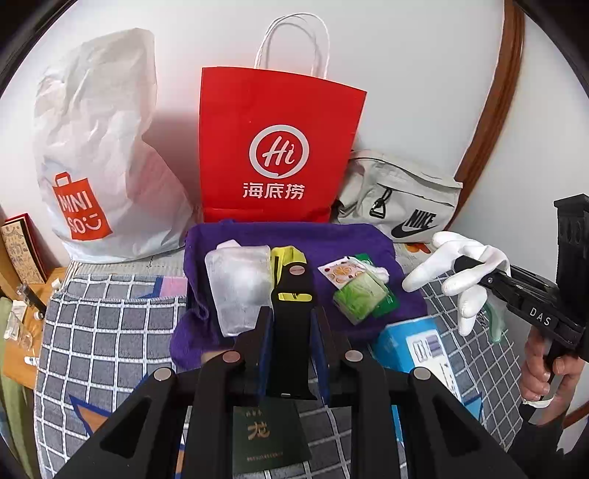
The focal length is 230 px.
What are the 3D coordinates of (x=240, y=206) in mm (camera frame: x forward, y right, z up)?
(351, -80, 79)

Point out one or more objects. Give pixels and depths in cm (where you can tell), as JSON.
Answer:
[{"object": "red paper bag", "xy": [276, 147], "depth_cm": 29.0}, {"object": "clear plastic packet", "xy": [239, 287]}, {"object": "blue box", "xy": [416, 346], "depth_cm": 23.1}, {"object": "checked bedcover", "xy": [110, 332], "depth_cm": 21.7}, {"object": "white Miniso bag", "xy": [96, 166]}, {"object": "dark green book", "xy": [269, 439], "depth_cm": 14.2}]

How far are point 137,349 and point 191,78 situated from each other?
408 millimetres

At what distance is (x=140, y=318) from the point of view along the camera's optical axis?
244mm

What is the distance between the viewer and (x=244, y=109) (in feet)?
0.788

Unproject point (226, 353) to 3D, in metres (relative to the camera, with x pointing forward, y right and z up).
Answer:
(0.079, -0.025, -0.038)

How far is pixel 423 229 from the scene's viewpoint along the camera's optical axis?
0.445 metres

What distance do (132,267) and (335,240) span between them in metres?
0.351

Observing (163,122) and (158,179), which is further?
(163,122)

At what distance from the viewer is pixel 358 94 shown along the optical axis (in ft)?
0.821

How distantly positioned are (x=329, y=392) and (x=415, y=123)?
0.572 metres

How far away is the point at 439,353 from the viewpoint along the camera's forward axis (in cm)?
22.7

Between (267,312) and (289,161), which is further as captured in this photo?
(289,161)

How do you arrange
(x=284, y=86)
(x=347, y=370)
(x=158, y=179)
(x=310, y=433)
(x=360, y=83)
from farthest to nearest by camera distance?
1. (x=360, y=83)
2. (x=158, y=179)
3. (x=284, y=86)
4. (x=310, y=433)
5. (x=347, y=370)

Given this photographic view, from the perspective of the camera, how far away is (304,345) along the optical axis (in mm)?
116

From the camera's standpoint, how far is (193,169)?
0.358 m

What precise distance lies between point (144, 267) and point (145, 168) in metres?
0.155

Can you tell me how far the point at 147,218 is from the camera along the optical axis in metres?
0.251
